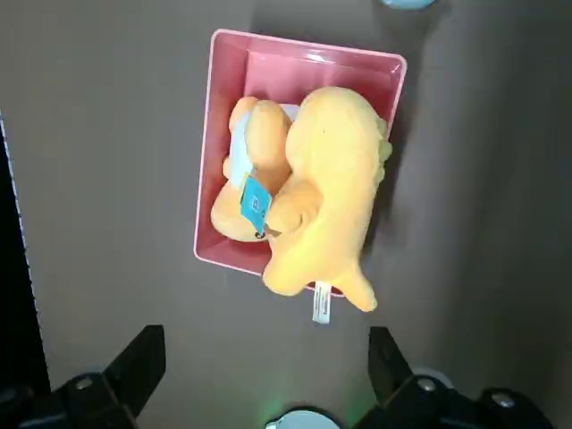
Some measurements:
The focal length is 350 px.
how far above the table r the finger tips approximately 16.4 inches
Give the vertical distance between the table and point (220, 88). approximately 2.9 inches
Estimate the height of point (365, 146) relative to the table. approximately 6.3 inches
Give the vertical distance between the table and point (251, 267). approximately 3.3 inches
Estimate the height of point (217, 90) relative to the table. approximately 3.1 inches
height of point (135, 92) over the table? approximately 0.0 inches
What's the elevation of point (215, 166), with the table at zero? approximately 2.5 inches
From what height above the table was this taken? approximately 21.5 inches
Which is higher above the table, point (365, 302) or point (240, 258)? point (365, 302)
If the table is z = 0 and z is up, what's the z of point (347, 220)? approximately 6.7 inches
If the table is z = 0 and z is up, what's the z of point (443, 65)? approximately 0.0 inches
